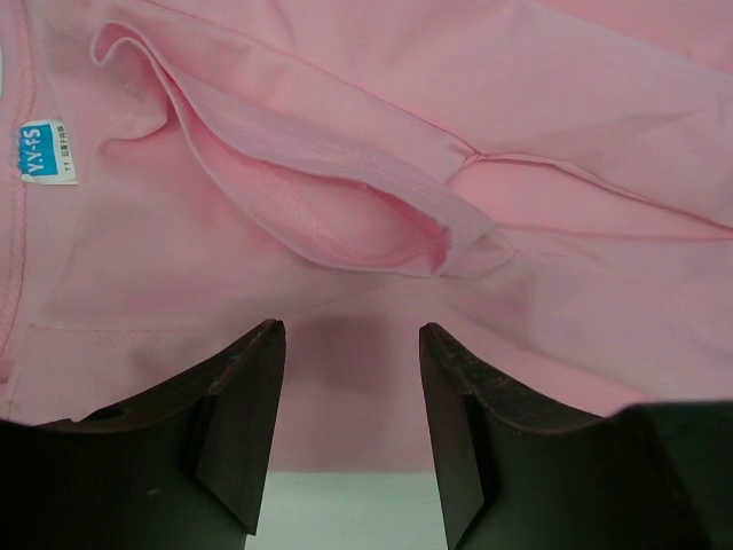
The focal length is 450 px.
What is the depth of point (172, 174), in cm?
17.6
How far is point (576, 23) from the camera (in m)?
0.17
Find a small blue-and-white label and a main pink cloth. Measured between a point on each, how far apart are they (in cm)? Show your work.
Small blue-and-white label: at (44, 154), depth ≈ 17.3 cm
Main pink cloth: at (502, 171), depth ≈ 18.0 cm
Offset in the image plane ≈ 18.1 cm
Depth offset = 18.0 - 17.3 = 0.7 cm
Straight-line distance = √(offset in the image plane² + depth offset²) = √(18.1² + 0.7²) = 18.1 cm
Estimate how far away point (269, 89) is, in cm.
17.5
